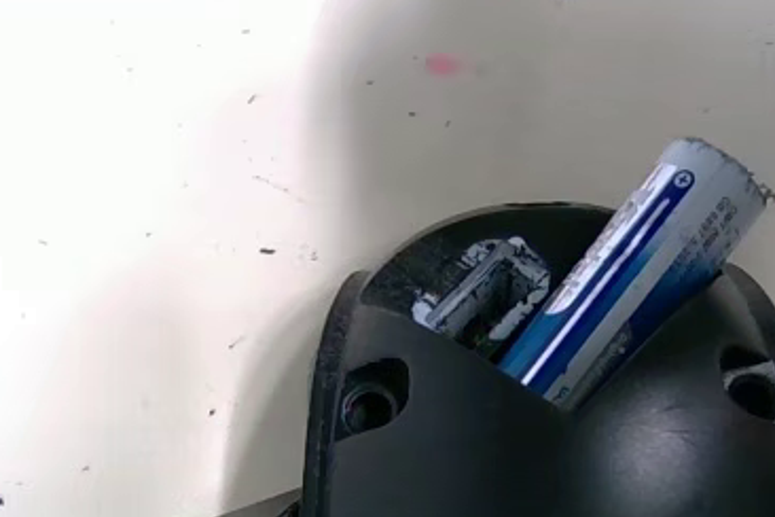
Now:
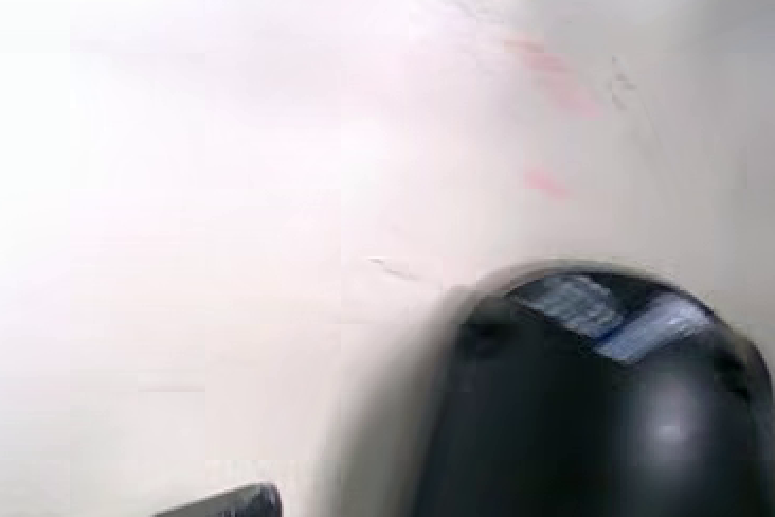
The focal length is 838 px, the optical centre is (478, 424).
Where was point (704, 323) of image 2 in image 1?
moved
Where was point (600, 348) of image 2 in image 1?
moved
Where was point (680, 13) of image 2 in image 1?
out of view
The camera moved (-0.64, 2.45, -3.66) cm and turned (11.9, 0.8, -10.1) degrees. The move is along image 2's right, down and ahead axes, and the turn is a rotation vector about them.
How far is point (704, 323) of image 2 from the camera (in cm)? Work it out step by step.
Same point in image 1: it moved, so can't triangulate
Estimated depth ≈ 14.1 cm
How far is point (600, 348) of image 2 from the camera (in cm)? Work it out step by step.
Same point in image 1: it moved, so can't triangulate
Estimated depth ≈ 13.1 cm
